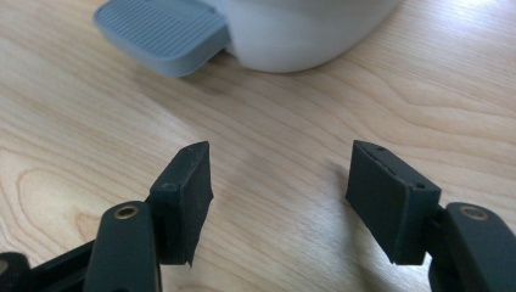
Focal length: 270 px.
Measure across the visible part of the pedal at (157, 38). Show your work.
Physical size ≈ 6.0 cm
Opposite edges: (107, 38), (229, 38)
Size in pixels = 229 - 107 = 122 px
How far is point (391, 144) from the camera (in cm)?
11.4
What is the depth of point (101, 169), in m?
0.124
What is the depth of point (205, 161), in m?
0.086
